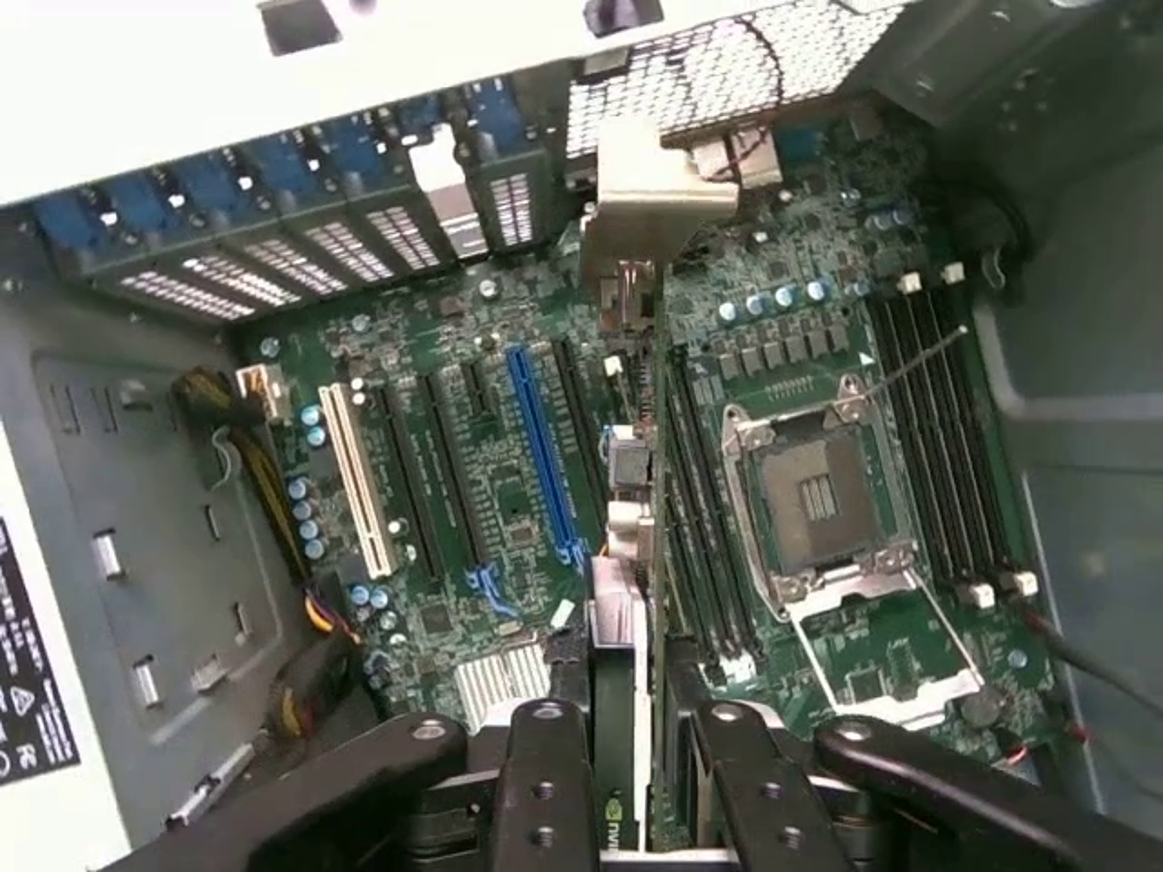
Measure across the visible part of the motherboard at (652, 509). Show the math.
Real span ≈ 30.7 cm
Opposite edges: (344, 595), (993, 416)
Span in the image = √((993 - 344)² + (595 - 416)²) = 673 px
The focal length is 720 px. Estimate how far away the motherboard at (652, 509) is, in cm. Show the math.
Depth = focal length × real span / span in the image = 720 × 30.7 / 673 = 32.8 cm
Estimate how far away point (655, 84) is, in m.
0.233
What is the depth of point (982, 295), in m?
0.322
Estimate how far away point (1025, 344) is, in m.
0.304
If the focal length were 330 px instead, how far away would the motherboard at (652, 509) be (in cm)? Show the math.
Depth = focal length × real span / span in the image = 330 × 30.7 / 673 = 15.1 cm
